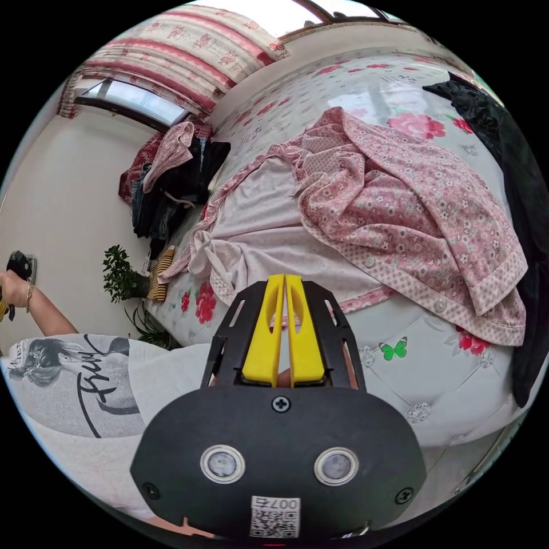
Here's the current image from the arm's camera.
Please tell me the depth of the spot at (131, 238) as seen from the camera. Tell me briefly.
Maybe 111.0 cm.
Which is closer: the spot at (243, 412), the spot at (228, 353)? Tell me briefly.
That's the spot at (243, 412).
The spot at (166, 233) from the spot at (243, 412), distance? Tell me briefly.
Straight line: 104.3 cm.
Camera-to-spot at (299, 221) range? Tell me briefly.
Estimated at 25.0 cm.
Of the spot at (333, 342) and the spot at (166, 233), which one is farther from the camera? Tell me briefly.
The spot at (166, 233), I'd say.
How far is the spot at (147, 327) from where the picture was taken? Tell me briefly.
Depth: 109.4 cm.
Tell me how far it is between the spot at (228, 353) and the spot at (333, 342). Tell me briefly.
roughly 4.8 cm
